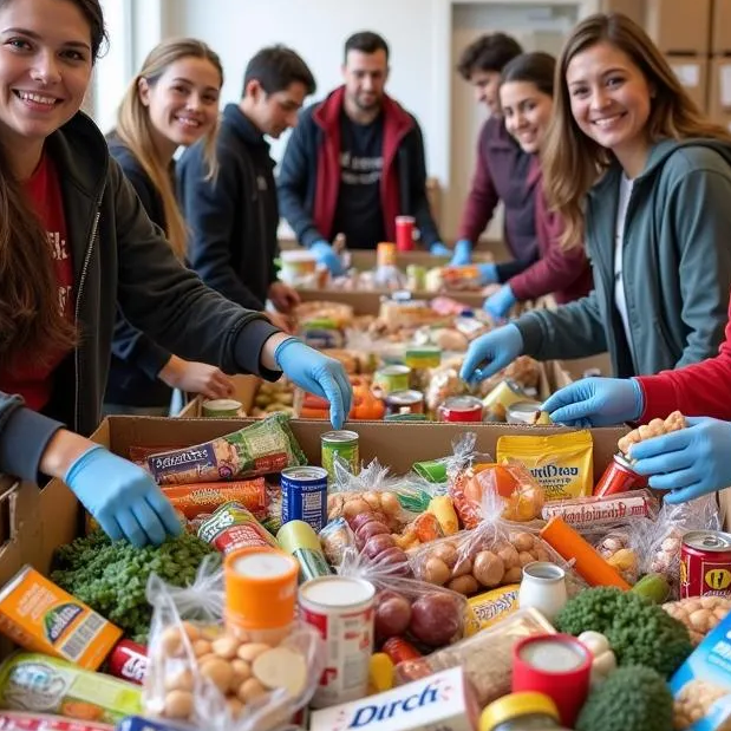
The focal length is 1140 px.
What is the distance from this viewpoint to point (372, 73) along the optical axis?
4993 millimetres

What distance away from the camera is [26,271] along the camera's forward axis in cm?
169

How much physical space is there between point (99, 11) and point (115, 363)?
4.39 ft

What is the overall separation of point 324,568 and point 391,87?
703cm

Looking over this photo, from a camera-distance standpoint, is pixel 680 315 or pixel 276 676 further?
pixel 680 315

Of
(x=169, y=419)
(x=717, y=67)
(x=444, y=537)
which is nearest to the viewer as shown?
(x=444, y=537)

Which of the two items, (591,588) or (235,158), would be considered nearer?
(591,588)

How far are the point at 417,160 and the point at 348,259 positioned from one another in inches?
24.6

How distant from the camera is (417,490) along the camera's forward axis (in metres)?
1.87

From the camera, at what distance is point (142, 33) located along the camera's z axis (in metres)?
7.87

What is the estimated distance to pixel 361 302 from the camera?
4.07 metres

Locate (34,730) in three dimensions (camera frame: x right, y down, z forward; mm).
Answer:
(-332, 367, 1160)

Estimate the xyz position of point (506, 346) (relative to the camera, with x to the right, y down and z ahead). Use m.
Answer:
(0.30, -0.04, 2.45)

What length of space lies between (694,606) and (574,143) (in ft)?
4.66

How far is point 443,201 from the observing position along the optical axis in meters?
8.34

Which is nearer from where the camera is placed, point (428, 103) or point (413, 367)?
point (413, 367)

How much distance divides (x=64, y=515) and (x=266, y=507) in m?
0.32

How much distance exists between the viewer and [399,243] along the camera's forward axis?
5.19 meters

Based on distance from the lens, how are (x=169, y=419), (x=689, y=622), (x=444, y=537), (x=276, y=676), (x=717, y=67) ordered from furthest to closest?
(x=717, y=67) > (x=169, y=419) > (x=444, y=537) > (x=689, y=622) > (x=276, y=676)

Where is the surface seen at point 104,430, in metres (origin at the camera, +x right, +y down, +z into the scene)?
(-0.45, 0.11, 1.98)

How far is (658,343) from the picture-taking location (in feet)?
7.94

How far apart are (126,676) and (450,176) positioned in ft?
23.9

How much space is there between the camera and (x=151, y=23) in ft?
25.6
